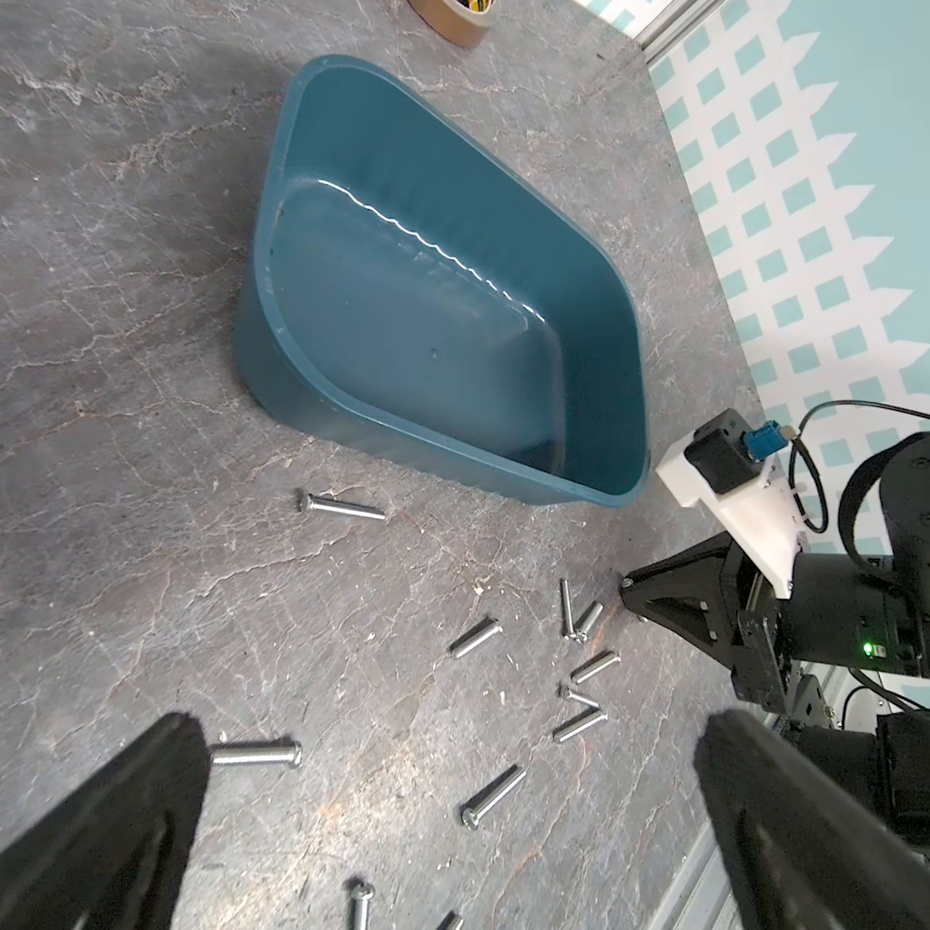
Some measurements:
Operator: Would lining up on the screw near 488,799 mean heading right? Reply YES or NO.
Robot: YES
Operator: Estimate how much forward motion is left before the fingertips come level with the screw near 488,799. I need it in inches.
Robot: ~3.6 inches
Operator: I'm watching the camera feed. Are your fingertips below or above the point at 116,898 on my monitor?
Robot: above
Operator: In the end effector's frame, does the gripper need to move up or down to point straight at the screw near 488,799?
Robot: down
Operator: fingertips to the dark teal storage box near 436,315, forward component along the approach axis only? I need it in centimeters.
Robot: ~25.1 centimeters
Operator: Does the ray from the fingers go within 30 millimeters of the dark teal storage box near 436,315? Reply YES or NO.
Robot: YES
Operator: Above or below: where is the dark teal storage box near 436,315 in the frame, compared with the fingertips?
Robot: above
